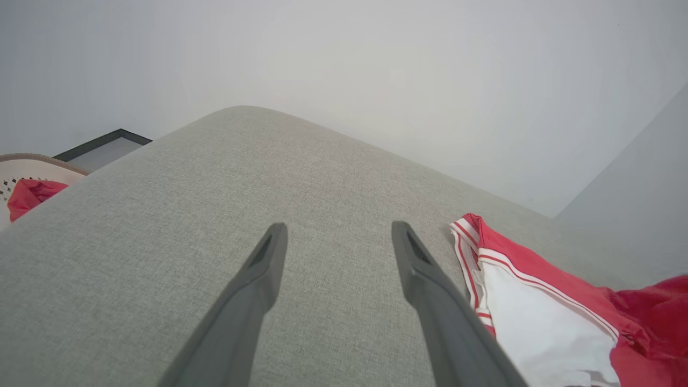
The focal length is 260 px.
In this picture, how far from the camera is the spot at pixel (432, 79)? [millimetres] 625 millimetres
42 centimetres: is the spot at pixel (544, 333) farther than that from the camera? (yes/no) no
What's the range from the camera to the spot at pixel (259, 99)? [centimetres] 73 centimetres
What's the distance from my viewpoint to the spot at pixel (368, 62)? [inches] 25 inches
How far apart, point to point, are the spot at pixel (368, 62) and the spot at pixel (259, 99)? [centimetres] 32 centimetres
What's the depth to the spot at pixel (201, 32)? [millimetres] 657 millimetres
